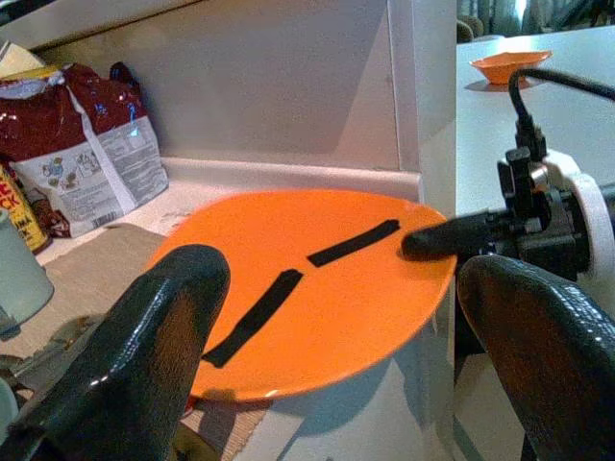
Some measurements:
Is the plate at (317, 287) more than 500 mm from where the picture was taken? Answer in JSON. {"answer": false}
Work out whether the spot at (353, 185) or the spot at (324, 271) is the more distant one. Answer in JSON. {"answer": "spot at (353, 185)"}
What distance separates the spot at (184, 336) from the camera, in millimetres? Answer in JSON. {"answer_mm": 77}
